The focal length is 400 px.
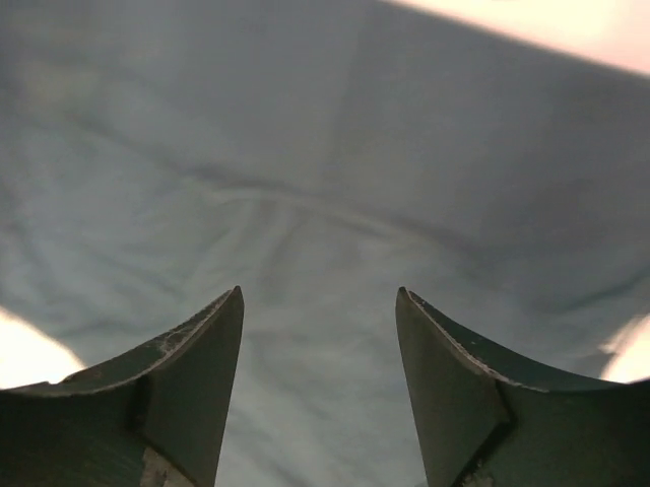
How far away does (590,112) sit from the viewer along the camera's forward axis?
0.183m

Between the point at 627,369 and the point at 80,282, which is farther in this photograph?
the point at 80,282

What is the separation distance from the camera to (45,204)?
320mm

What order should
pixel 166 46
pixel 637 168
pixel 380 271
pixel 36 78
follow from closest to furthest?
pixel 637 168 → pixel 380 271 → pixel 166 46 → pixel 36 78

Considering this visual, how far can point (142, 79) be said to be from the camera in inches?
10.41

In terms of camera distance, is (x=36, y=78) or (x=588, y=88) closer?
(x=588, y=88)

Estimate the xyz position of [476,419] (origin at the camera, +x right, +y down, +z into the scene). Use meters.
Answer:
(0.029, 0.033, 0.073)

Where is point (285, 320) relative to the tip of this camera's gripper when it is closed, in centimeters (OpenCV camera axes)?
(-2.3, 2.9, 11.2)

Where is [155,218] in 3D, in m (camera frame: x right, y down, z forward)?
(-0.119, -0.018, 0.282)

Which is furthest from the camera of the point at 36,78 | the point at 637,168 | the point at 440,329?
the point at 36,78

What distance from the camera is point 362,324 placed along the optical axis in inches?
9.57

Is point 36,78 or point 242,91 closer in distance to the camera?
point 242,91

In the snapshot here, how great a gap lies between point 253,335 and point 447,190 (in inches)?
6.24

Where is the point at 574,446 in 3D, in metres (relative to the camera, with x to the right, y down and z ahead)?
(0.032, 0.026, 0.050)

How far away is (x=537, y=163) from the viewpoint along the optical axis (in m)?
0.194

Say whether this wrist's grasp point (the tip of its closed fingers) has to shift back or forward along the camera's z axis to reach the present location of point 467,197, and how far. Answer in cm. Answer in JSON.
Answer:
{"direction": "forward", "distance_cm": 5.9}

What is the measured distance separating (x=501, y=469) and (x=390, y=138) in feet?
0.583

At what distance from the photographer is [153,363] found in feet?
0.270

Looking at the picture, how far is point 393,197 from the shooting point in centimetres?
22.2

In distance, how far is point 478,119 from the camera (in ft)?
0.655

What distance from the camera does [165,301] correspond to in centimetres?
29.4

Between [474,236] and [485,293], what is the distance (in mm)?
32

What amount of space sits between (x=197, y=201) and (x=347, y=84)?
4.90 inches

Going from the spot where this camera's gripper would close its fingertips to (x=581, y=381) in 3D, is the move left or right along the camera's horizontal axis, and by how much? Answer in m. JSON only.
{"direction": "right", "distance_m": 0.046}

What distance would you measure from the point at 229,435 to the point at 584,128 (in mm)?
300

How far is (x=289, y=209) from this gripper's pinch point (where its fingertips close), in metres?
0.107

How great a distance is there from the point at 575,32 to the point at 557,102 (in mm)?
31
